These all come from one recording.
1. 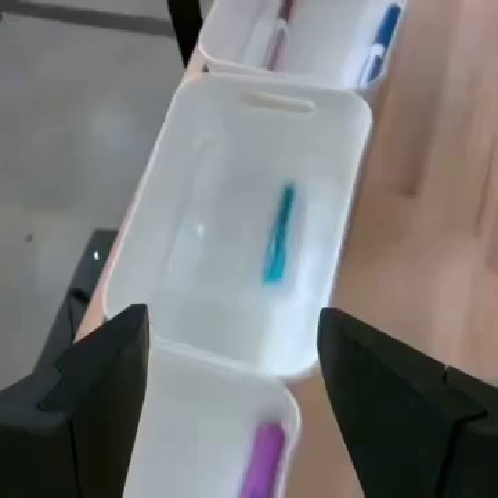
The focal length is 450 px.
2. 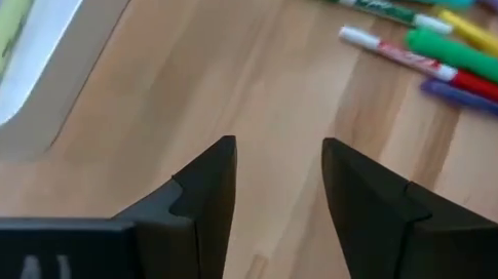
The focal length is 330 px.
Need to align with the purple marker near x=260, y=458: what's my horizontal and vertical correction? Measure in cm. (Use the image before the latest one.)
right by 2.9 centimeters and down by 17.3 centimeters
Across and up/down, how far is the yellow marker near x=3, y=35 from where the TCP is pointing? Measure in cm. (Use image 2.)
left by 20.1 centimeters and up by 1.5 centimeters
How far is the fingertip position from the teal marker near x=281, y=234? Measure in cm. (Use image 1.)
24.3 centimeters
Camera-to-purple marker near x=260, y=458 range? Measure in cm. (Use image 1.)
29.5 centimeters
